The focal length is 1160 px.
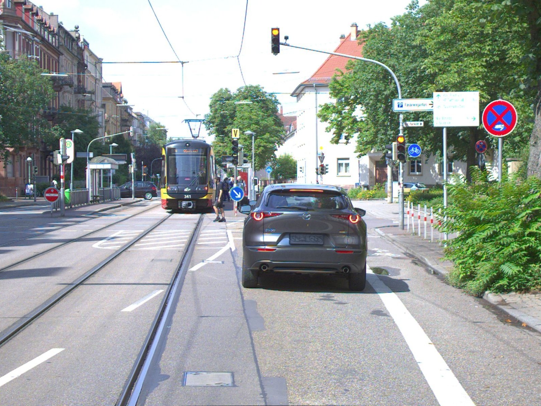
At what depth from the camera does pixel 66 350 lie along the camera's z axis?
409 inches

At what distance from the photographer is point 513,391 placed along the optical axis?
8.96 m

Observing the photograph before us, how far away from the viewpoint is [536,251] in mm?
16676

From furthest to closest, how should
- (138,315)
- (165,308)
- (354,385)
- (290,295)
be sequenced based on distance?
1. (290,295)
2. (165,308)
3. (138,315)
4. (354,385)

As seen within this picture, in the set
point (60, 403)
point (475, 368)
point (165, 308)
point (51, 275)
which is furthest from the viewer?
point (51, 275)

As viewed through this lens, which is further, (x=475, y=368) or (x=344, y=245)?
(x=344, y=245)

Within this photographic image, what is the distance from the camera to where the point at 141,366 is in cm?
956

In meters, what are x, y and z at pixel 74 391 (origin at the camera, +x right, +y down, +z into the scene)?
(-1.42, 1.35, 8.38)

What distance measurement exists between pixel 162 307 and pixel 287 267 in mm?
2571

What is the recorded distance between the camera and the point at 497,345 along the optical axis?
1160cm

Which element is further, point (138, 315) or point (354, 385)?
point (138, 315)

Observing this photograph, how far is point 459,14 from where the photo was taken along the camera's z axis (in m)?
46.0

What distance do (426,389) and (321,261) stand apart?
23.4 ft

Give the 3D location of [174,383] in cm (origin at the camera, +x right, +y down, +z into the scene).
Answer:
(-72, 135, 876)

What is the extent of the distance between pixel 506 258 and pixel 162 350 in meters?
7.43

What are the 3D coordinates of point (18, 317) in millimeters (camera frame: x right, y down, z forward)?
(-2810, 1273, 12930)

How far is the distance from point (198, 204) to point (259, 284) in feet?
122

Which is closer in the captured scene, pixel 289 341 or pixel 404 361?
pixel 404 361

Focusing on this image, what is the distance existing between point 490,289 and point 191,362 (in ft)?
25.3

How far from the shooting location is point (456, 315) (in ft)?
46.5

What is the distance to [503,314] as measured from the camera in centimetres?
1504

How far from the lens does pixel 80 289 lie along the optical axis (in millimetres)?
16729

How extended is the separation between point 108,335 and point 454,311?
507 cm
